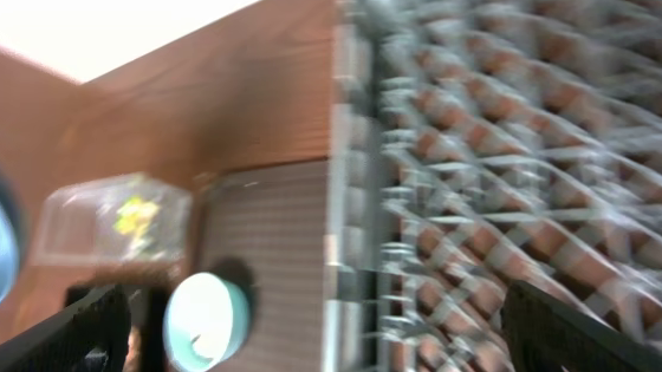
The spot at (x=72, y=105) is how far from the camera?

100.0 centimeters

Give me the range from the camera to the spot at (x=64, y=338).

7.0 centimeters

Where along the depth axis is the spot at (x=172, y=332), counting from the camera?

52.3 centimeters

